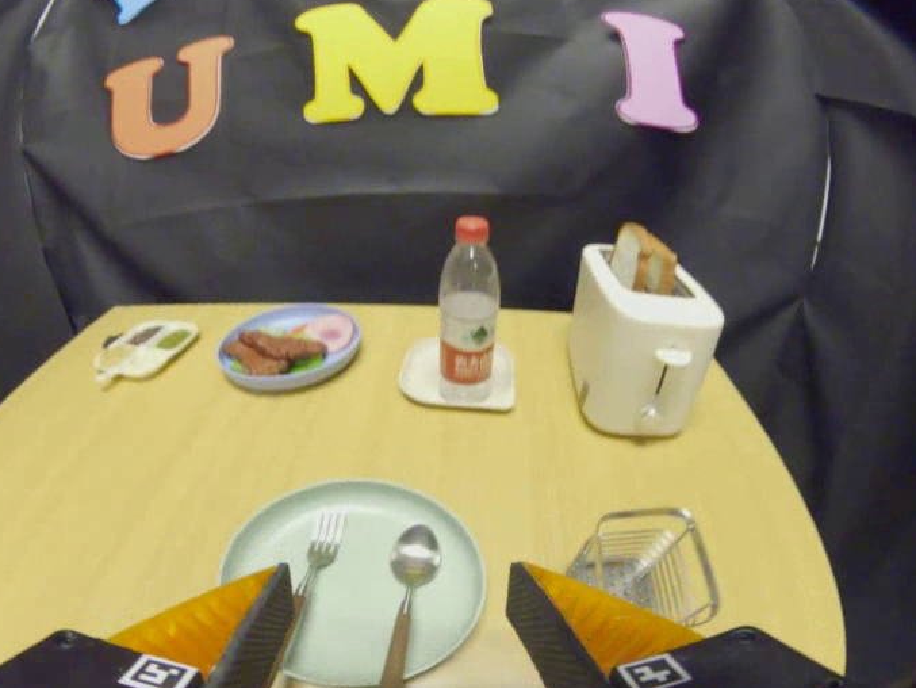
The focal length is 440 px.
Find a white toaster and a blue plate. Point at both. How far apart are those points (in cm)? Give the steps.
White toaster: at (642, 337), depth ≈ 35.0 cm
Blue plate: at (292, 317), depth ≈ 66.2 cm
Gap in the image plane ≈ 39.4 cm
Depth gap = 66.2 - 35.0 = 31.2 cm
Straight-line distance = sqrt(gap in the image plane^2 + depth gap^2) = sqrt(39.4^2 + 31.2^2) = 50.3 cm
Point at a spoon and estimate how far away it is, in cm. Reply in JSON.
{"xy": [413, 550], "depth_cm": 31.8}
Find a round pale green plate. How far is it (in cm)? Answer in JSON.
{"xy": [334, 656], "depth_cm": 23.8}
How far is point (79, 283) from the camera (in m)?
0.838
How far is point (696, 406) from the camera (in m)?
0.462
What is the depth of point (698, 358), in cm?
34.4
